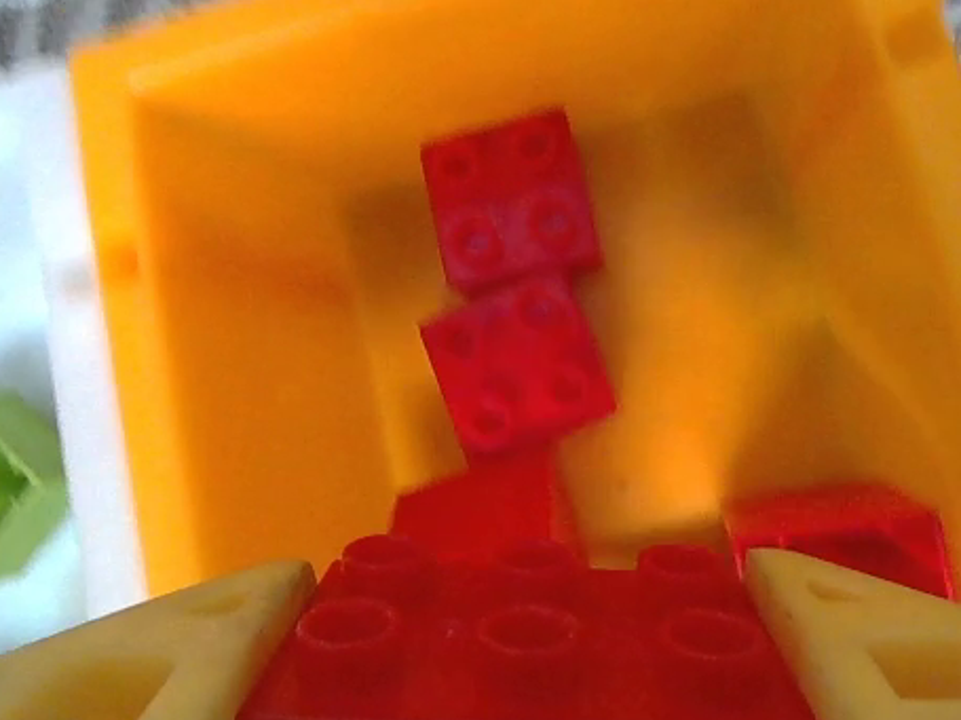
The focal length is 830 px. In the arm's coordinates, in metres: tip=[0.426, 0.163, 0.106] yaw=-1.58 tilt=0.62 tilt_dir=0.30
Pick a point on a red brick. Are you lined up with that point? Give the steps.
Red brick: pixel (526, 706)
Spot straight below the gripper: (521, 596)
Offset right in the picture: about 0.007 m
Offset up in the picture: about -0.002 m
Picture right, in the arm's axes = (cos(yaw), sin(yaw)) = (cos(-1.58), sin(-1.58)) = (-0.009, -1.000)
Picture up, in the arm's axes = (-sin(yaw), cos(yaw)) = (1.000, -0.009)
Move = offset right * picture right + offset up * picture up = 0.007 * (-0.009, -1.000) + (-0.002) * (1.000, -0.009) = (-0.002, -0.007) m
New position = tip + move = (0.426, 0.163) + (-0.002, -0.007) = (0.424, 0.156) m
Length of the move = sqrt((-0.002)^2 + (-0.007)^2) = 0.007 m
Lined up (within 0.02 m)? 0.007 < 0.02, so yes
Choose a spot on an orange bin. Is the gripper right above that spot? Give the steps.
Orange bin: pixel (233, 307)
Spot straight below the gripper: (521, 596)
Offset right in the picture: about -0.052 m
Offset up in the picture: about 0.038 m
Picture right, in the arm's axes = (cos(yaw), sin(yaw)) = (cos(-1.58), sin(-1.58)) = (-0.009, -1.000)
Picture up, in the arm's axes = (-sin(yaw), cos(yaw)) = (1.000, -0.009)
Move = offset right * picture right + offset up * picture up = -0.052 * (-0.009, -1.000) + 0.038 * (1.000, -0.009) = (0.038, 0.052) m
New position = tip + move = (0.426, 0.163) + (0.038, 0.052) = (0.464, 0.215) m
Length of the move = sqrt(0.038^2 + 0.052^2) = 0.064 m
Lined up (within 0.02 m)? 0.064 >= 0.02, so no
